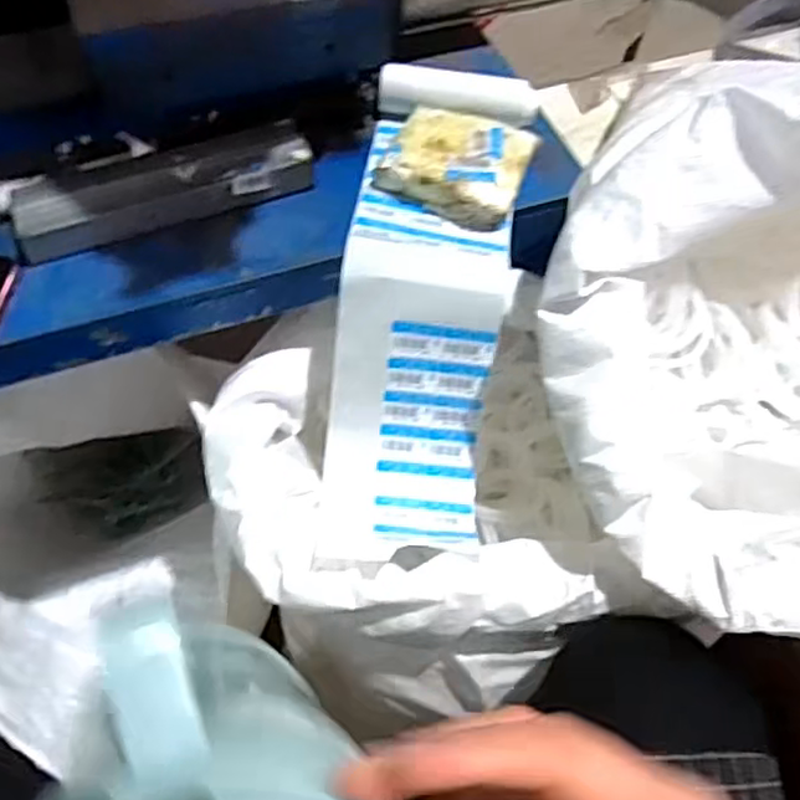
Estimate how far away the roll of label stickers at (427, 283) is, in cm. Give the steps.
Edge pixels: (459, 72), (386, 561)
Physical size ≈ 35.4 cm
Size in the image = sqrt((459 - 386)^2 + (561 - 72)^2) = 494 px
Focal length ≈ 770 px
Depth = focal length * physical size / size in the image = 770 * 35.4 / 494 = 55.2 cm
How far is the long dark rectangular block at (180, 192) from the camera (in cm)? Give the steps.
Edge pixels: (13, 231), (311, 148)
Physical size ≈ 21.6 cm
Size in the image = sqrt((311 - 13)^2 + (231 - 148)^2) = 309 px
Depth = focal length * physical size / size in the image = 770 * 21.6 / 309 = 53.8 cm
